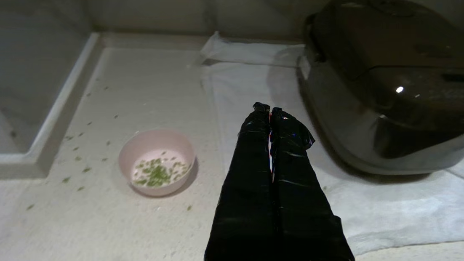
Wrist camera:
### Width across the bowl, please. (in centimetres) Return JSON.
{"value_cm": 11.9}

